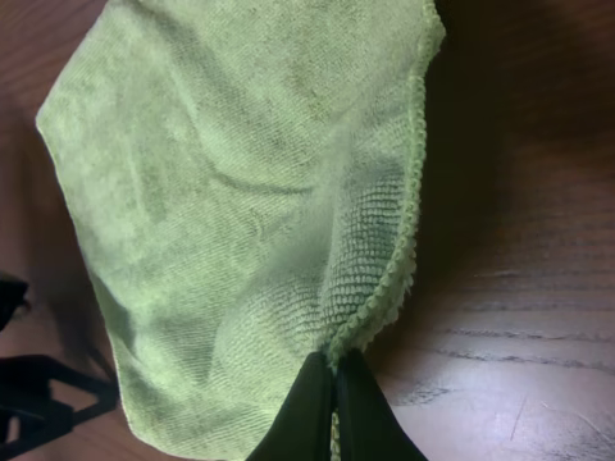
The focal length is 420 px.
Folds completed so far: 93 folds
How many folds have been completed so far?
93 folds
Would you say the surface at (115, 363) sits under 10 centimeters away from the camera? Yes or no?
No.
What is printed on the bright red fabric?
The fabric is pale green rather than red, and it has no visible print.
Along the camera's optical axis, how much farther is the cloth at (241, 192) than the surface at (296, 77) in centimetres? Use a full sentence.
Relative to the surface at (296, 77), the cloth at (241, 192) is further back by 3.1 centimeters.
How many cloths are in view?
One cloth.
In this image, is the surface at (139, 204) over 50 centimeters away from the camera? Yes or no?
No.
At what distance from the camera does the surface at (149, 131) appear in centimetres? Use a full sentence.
Relative to the camera, the surface at (149, 131) sits at a depth of 25.4 centimeters.
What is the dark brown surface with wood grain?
It looks like a wooden tabletop.
